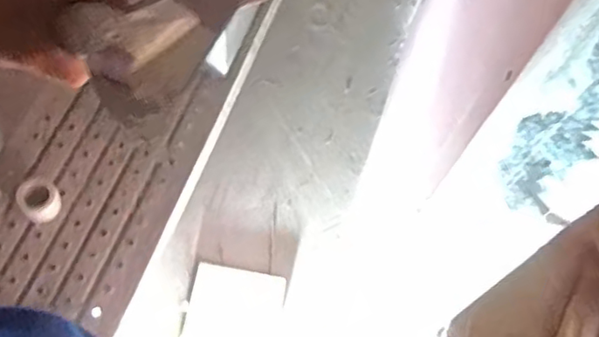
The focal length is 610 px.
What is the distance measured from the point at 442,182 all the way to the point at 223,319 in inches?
28.07

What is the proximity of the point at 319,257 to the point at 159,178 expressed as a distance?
52.5cm

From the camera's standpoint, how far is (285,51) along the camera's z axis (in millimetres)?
1851

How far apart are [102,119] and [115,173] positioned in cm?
13.4

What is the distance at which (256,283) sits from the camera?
1538 mm

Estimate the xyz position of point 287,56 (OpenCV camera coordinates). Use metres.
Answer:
(-0.037, -0.343, 1.853)

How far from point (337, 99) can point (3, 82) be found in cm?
99.9

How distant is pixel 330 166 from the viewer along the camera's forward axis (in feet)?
5.784

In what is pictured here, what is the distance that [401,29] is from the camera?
1.996 m

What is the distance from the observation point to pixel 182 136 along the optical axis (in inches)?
52.41

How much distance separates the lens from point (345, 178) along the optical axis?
5.729 ft

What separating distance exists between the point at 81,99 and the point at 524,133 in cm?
110.7

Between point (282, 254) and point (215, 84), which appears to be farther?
point (282, 254)

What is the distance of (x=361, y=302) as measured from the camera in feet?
5.020

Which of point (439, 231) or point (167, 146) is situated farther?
point (439, 231)

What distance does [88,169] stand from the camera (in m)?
1.273

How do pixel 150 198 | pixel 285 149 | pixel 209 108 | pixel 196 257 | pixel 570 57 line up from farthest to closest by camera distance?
1. pixel 285 149
2. pixel 196 257
3. pixel 209 108
4. pixel 150 198
5. pixel 570 57

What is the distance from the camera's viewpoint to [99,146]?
1.303m

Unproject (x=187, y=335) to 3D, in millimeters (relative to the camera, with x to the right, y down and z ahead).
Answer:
(-272, 405, 1458)

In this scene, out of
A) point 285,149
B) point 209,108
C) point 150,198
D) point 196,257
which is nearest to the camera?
point 150,198

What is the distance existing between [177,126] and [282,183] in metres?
0.460

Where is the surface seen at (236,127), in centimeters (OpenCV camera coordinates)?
(-18.7, -12.2, 177.5)

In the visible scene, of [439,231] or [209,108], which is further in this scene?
[439,231]
